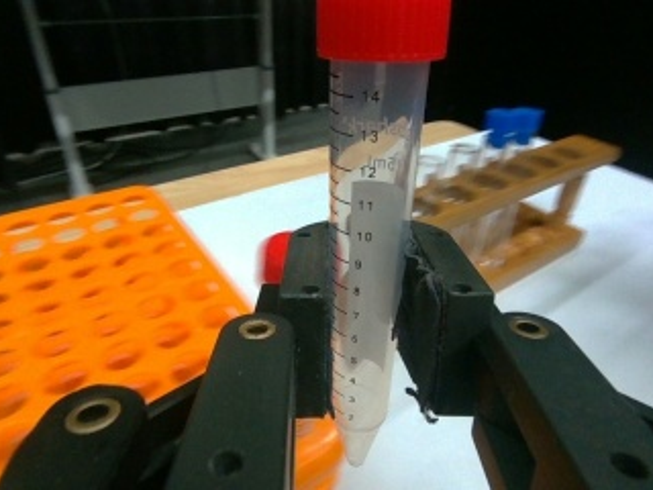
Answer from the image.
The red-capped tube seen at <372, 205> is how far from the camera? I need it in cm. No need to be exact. Around 7 centimeters
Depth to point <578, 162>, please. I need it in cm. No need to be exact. Around 30 centimeters
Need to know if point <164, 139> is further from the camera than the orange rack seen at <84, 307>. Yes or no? Yes
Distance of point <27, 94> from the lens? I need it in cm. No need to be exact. Around 177 centimeters
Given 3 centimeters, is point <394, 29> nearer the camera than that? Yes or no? No
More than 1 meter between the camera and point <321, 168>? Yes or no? No
